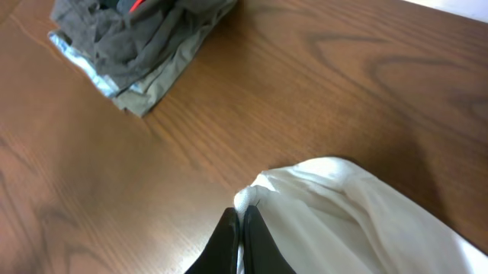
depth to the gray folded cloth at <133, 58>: 36 cm
